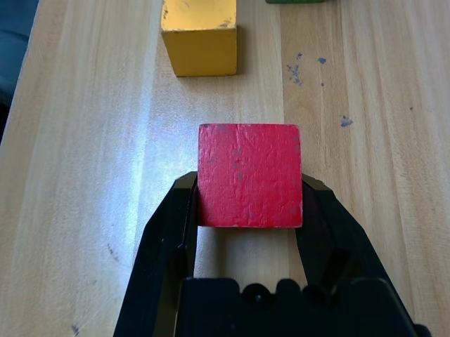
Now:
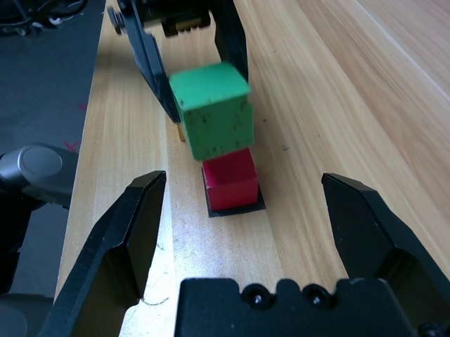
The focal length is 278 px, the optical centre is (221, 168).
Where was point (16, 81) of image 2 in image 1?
out of view
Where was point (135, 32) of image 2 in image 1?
out of view
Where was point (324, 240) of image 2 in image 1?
hidden
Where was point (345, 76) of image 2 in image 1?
out of view
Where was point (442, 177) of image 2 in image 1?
out of view
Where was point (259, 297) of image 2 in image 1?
on the gripper
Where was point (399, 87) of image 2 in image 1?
out of view
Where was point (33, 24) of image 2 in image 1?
out of view
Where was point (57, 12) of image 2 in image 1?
out of view
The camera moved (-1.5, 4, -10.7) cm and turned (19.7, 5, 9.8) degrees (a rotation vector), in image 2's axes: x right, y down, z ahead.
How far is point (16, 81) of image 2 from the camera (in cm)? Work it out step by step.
Match in image 1: out of view, so can't triangulate
Depth by eye ≈ 166.2 cm
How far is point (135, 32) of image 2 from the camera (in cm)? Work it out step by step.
Match in image 1: out of view, so can't triangulate
Depth by eye ≈ 17.5 cm
